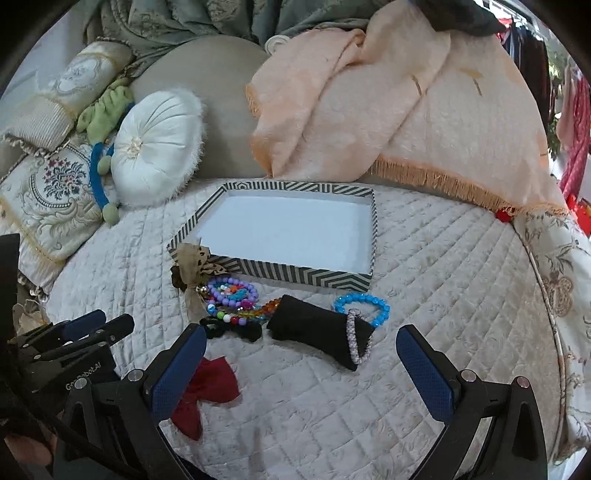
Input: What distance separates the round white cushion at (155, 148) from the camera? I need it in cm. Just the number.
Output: 46.5
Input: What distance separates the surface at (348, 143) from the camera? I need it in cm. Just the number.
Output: 44.2
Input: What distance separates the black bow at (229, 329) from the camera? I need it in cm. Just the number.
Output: 25.1
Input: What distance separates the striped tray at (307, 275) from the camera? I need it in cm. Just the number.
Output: 29.0
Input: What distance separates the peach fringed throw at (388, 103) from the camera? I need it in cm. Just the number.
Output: 36.5
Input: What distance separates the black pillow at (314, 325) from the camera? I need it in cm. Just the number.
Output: 22.5
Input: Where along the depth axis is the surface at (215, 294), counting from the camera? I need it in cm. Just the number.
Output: 28.3
